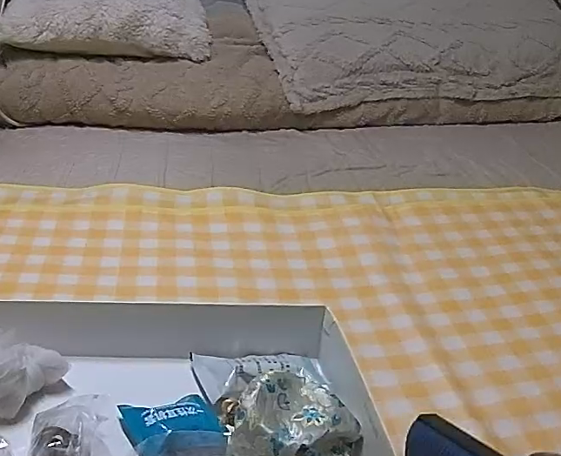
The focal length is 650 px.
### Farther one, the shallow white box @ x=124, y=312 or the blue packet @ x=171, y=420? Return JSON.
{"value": "shallow white box"}

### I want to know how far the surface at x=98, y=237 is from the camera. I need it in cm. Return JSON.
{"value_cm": 69.3}

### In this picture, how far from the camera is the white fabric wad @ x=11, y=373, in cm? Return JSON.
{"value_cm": 41.0}

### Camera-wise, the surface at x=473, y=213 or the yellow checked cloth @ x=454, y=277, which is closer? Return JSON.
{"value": "yellow checked cloth @ x=454, y=277"}

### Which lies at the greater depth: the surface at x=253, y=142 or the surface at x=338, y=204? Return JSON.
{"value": "surface at x=253, y=142"}

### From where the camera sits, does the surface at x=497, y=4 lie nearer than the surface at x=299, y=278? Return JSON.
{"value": false}

